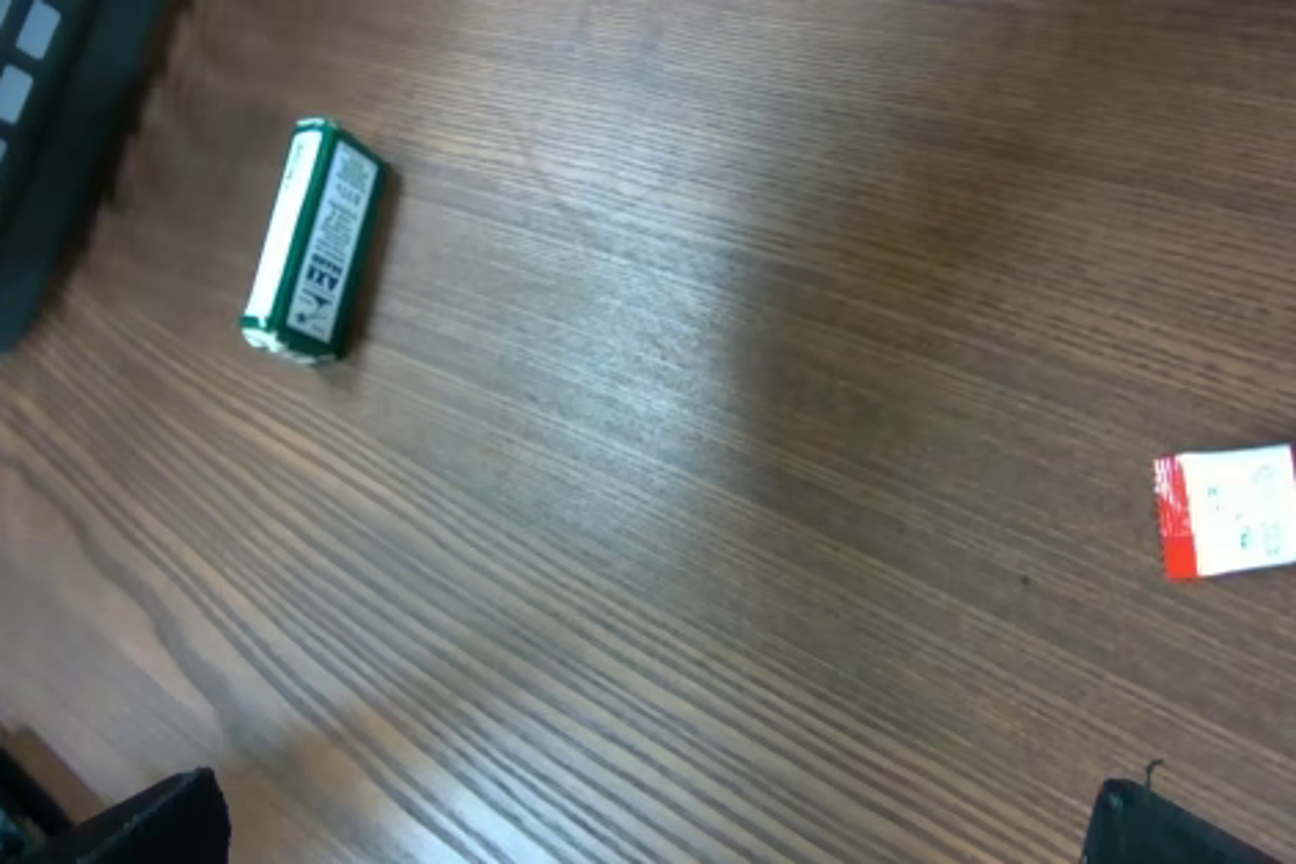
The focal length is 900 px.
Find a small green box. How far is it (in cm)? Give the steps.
Pixel: (323, 210)
Edge pixels: (286, 355), (348, 135)
Apparent span = sqrt((348 - 286)^2 + (355 - 135)^2) = 229 px
Actual span: about 9.9 cm
Distance from the camera = focal length * actual span / apparent span = 900 * 9.9 / 229 = 38.9 cm
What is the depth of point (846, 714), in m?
0.277
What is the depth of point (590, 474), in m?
0.330
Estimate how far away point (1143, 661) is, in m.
0.244
